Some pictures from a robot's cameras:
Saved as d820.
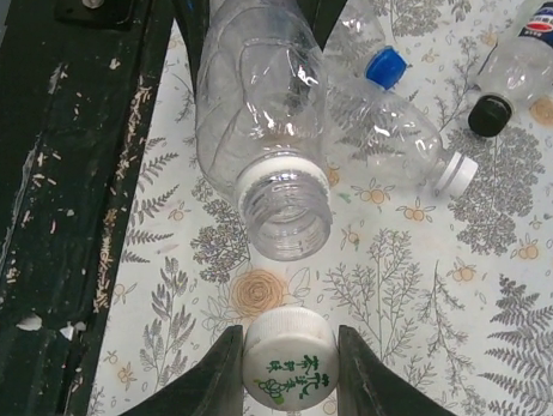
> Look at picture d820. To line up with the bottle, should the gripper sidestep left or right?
Right.
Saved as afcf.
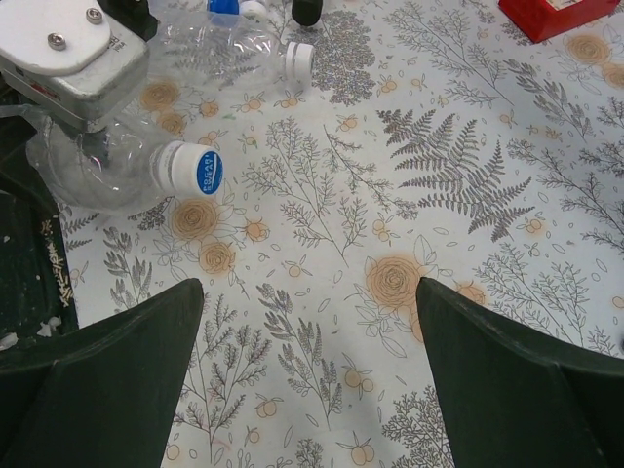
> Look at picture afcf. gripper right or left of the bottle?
Right.
